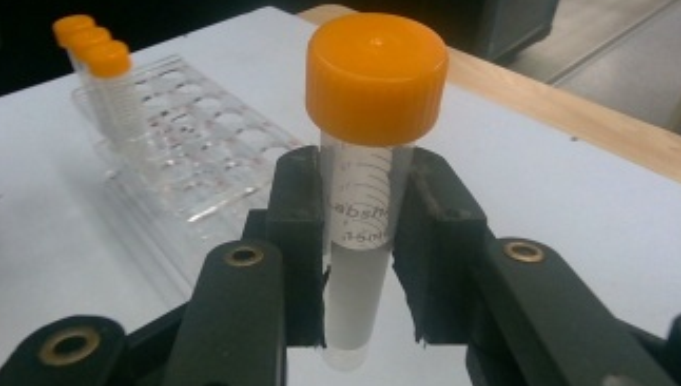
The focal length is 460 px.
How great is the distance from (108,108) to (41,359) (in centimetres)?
23.0

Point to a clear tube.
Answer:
(367, 155)

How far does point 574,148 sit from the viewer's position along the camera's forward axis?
0.363 m

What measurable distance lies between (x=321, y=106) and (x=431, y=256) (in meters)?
0.031

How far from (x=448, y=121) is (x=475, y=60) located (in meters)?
0.164

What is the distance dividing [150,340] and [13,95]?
46.1 centimetres

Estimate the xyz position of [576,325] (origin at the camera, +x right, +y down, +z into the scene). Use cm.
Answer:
(2.9, 1.6, 5.7)

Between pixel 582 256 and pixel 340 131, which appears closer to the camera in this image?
pixel 340 131

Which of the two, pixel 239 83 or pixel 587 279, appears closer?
pixel 587 279

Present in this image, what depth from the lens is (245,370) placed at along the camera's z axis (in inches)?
1.96

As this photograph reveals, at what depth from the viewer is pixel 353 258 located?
0.089 meters

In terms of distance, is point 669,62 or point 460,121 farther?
point 669,62

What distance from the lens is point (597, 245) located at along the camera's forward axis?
29.0cm

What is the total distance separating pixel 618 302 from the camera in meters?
0.260

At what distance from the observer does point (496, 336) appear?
0.235 ft

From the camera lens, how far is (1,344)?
234 mm

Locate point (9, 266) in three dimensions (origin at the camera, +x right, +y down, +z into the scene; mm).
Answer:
(-203, 45, 271)

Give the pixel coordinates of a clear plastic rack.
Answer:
(195, 136)

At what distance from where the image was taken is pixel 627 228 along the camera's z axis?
0.301 meters
